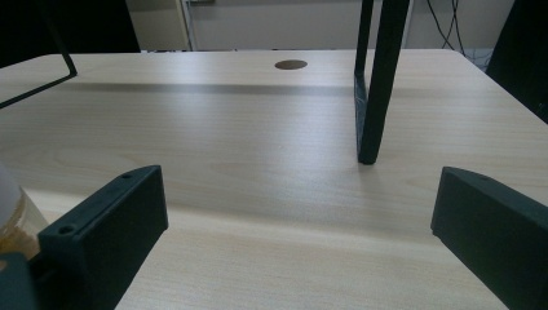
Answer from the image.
Prompt: Could you tell me how far apart point (58, 63) and point (252, 18) really are?
(a) 60.2 cm (b) 42.0 cm (c) 86.2 cm (d) 123.5 cm
Response: d

Prompt: Camera distance of point (336, 35)?
(a) 304.3 cm (b) 72.6 cm (c) 148.6 cm
Response: c

Prompt: Looking at this photo, what's the depth of point (300, 213)?
(a) 16.0 cm (b) 10.9 cm
Response: a

Prompt: which one is more distant point (252, 18) or point (49, 84)
(a) point (49, 84) (b) point (252, 18)
Response: b

Prompt: How far is point (264, 29) from where the picture was taken?
(a) 75.9 cm (b) 155.0 cm (c) 316.5 cm
Response: b

Prompt: Would you say point (58, 63) is behind point (397, 149), depth-wise, from the camera's view?
(a) Yes (b) No
Response: a

Prompt: Please give distance of point (336, 35) from point (397, 149).
(a) 52.2 cm (b) 103.0 cm (c) 144.6 cm (d) 73.3 cm
Response: c

